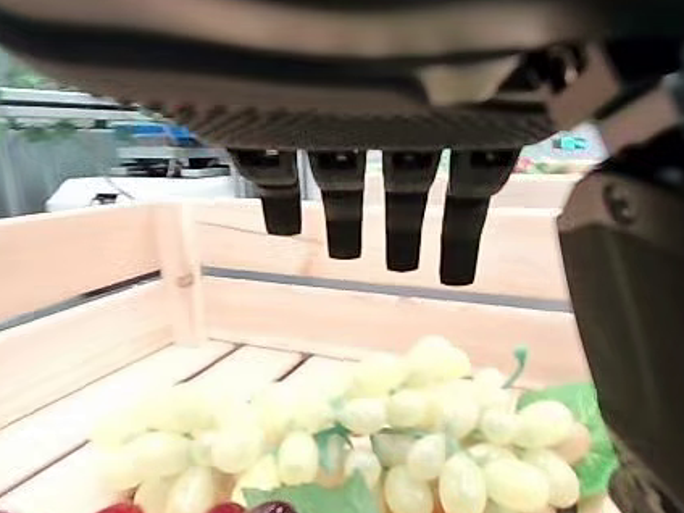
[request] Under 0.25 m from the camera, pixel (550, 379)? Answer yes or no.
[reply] No.
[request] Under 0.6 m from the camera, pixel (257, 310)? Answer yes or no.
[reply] Yes.
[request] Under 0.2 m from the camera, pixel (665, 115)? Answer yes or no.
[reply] Yes.
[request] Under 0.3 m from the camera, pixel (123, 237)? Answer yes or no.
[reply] No.
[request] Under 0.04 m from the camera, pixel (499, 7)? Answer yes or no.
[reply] No.
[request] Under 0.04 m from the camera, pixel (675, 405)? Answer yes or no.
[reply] No.
